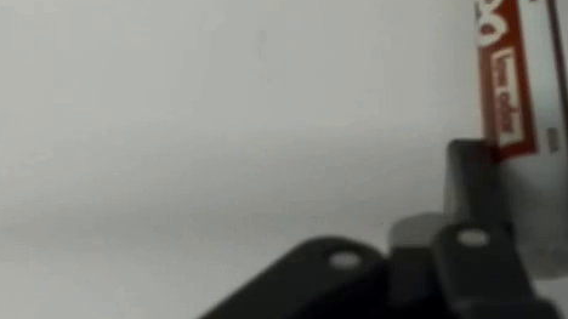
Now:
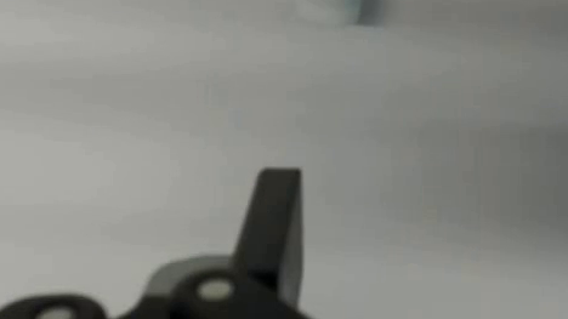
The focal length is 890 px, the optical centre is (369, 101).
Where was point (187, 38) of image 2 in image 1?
out of view
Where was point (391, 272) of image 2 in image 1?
out of view
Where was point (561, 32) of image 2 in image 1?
out of view
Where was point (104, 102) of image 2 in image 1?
out of view
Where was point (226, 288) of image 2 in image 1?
on the gripper
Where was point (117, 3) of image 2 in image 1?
out of view
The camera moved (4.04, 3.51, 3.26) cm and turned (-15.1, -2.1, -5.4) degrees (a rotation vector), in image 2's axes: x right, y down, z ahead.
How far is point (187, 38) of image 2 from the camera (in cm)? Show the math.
In image 1: out of view, so can't triangulate
Estimated depth ≈ 27.0 cm
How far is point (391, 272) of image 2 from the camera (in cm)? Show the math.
In image 1: out of view, so can't triangulate
Estimated depth ≈ 31.2 cm
